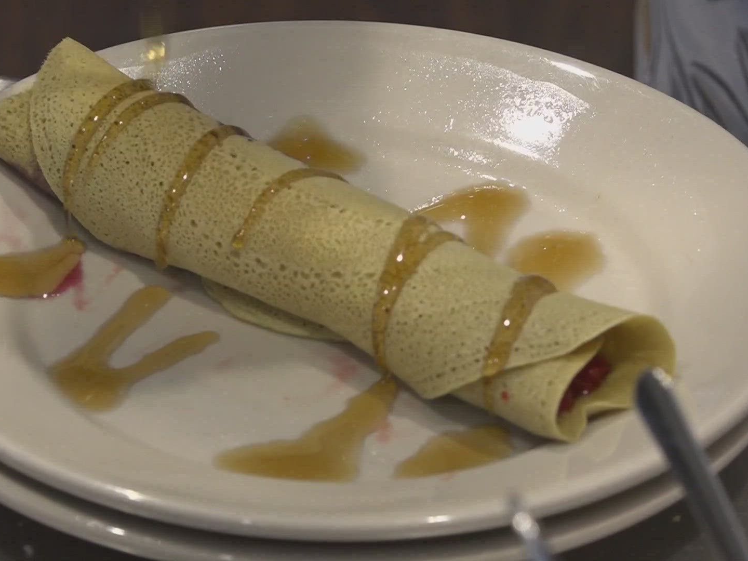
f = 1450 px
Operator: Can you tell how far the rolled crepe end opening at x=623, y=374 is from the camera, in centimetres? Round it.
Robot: 36 centimetres.
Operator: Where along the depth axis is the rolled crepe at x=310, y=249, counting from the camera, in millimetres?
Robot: 388 millimetres.
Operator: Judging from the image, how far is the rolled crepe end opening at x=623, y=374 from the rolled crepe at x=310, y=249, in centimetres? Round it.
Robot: 9 centimetres.
